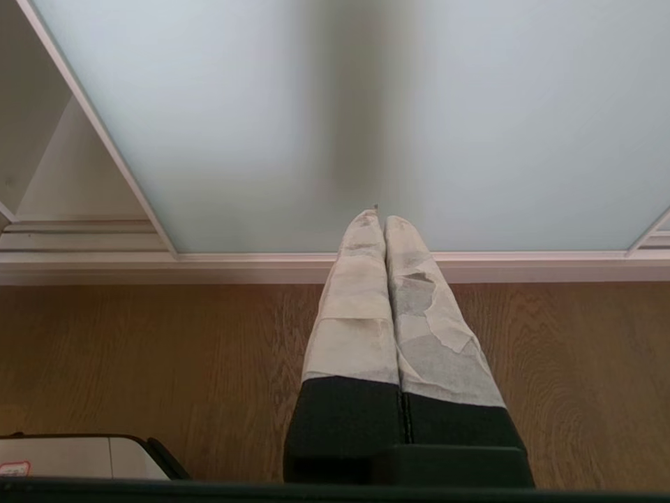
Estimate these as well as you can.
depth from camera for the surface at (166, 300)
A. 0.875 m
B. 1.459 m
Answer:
A. 0.875 m
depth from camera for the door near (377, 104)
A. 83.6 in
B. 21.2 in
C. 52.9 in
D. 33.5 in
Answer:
B. 21.2 in
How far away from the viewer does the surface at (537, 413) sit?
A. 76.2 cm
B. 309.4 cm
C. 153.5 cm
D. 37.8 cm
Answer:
A. 76.2 cm
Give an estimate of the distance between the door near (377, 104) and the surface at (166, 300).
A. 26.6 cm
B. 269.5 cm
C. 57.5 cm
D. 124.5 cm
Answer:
C. 57.5 cm
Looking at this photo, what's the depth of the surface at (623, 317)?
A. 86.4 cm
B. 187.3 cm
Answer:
A. 86.4 cm
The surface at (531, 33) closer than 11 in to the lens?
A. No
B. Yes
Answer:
A. No
